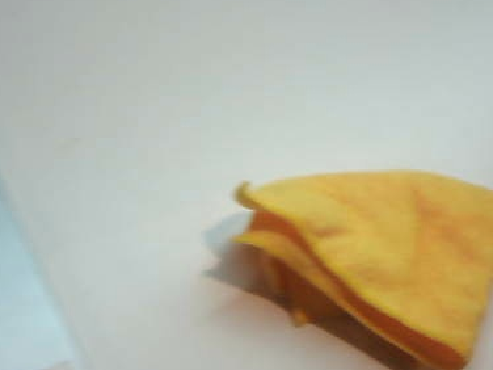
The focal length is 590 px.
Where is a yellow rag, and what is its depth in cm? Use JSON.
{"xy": [397, 249], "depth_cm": 33.0}
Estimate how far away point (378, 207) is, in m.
0.35
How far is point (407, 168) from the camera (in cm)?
43.5
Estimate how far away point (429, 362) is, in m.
0.30
